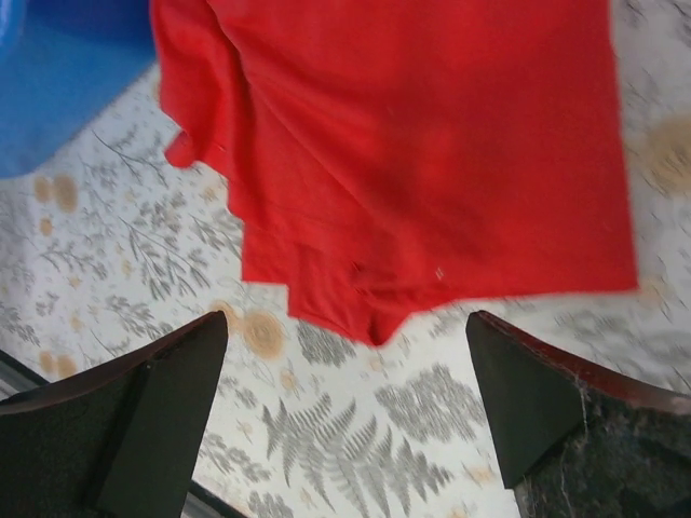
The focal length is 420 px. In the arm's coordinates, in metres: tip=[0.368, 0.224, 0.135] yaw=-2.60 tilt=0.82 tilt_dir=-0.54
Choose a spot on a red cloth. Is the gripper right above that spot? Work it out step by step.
Red cloth: at (418, 151)
Going straight down, the gripper lands at: (428, 269)
Gap right in the image: about -0.008 m
Gap up in the image: about 0.066 m
Image right, in the arm's axes = (cos(yaw), sin(yaw)) = (cos(-2.60), sin(-2.60)) = (-0.857, -0.516)
Image up, in the arm's axes = (-sin(yaw), cos(yaw)) = (0.516, -0.857)
Move = gap right * image right + gap up * image up = -0.008 * (-0.857, -0.516) + 0.066 * (0.516, -0.857) = (0.041, -0.052) m
Target = tip + move = (0.368, 0.224) + (0.041, -0.052) = (0.409, 0.172) m
Length of the move = sqrt(0.041^2 + (-0.052)^2) = 0.066 m
Lined up (within 0.02 m)? 0.066 >= 0.02, so no
